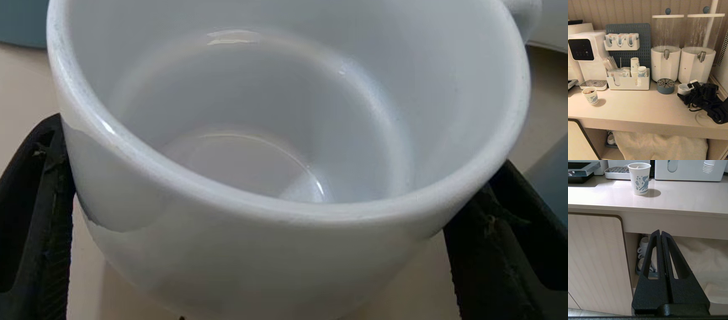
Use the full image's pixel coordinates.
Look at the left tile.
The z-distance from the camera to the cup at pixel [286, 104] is 14 cm.
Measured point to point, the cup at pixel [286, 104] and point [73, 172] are 6 cm apart.
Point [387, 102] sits 12 cm from the camera.
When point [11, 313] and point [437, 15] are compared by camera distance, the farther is point [437, 15].
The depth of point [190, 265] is 8 cm.
